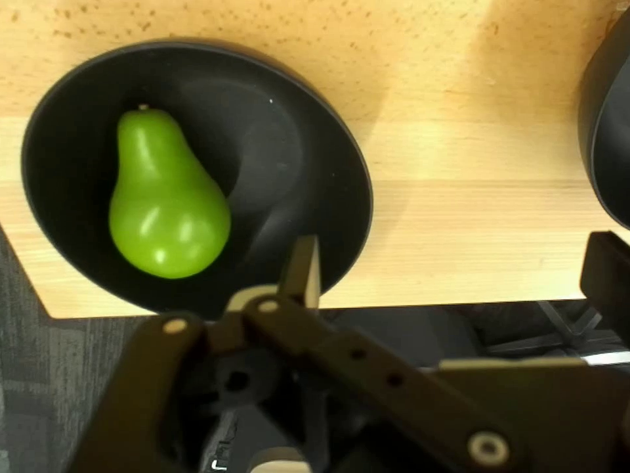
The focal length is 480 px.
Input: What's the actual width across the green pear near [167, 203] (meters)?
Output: 0.060
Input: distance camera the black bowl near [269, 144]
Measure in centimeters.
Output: 28.8
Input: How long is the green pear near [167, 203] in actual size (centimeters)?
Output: 8.5
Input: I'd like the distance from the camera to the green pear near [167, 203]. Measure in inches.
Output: 10.3
